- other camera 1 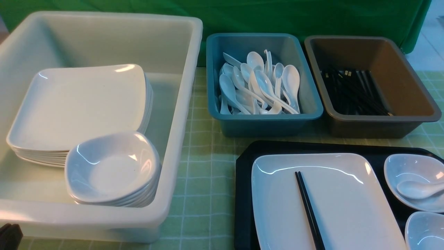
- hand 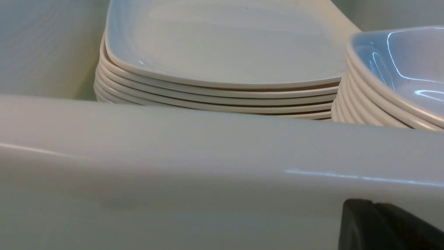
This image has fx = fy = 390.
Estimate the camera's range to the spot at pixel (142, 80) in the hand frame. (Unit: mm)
286 mm
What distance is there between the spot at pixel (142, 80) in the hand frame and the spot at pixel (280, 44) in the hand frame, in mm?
146 mm
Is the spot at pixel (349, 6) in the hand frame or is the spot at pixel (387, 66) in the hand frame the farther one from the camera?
The spot at pixel (349, 6) in the hand frame
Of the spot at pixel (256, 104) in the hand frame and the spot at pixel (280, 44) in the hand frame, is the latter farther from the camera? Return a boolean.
True
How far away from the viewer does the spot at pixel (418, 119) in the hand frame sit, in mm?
154 mm
